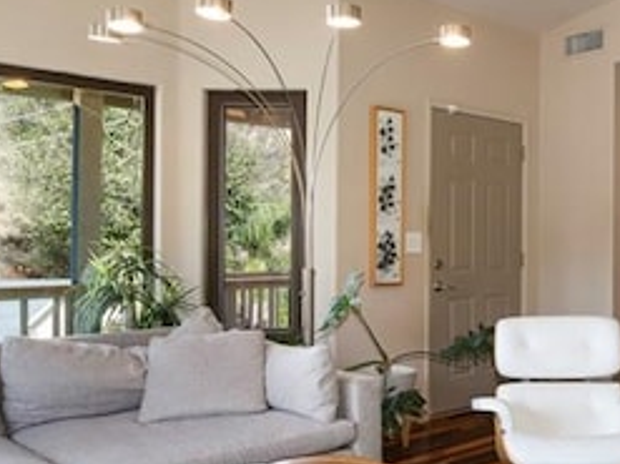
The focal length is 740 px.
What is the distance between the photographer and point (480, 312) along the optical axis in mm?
5104

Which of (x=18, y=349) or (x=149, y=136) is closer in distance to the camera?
(x=18, y=349)

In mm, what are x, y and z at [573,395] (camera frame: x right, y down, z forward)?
(1190, 746, 3171)

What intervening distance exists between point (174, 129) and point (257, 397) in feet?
6.80

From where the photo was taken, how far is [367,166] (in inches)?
181

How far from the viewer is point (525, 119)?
5.38m

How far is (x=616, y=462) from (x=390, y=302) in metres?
2.17

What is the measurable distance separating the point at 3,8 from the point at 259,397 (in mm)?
2487

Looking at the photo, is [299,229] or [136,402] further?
[299,229]

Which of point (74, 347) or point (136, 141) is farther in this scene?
point (136, 141)

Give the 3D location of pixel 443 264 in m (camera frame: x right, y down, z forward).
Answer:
(0.90, 0.22, 4.88)

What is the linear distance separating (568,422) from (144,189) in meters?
2.92

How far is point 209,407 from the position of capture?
3.33 metres

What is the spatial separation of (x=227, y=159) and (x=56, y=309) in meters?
1.28

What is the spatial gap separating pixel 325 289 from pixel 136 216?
122cm

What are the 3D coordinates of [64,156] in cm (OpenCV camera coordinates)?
(-133, -43, 467)

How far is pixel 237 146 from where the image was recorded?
190 inches

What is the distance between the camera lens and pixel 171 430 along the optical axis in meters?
3.12

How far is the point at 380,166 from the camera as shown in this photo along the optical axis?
4.63 meters

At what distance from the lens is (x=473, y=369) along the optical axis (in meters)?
5.04

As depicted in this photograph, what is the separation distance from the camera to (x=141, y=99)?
4.82 metres
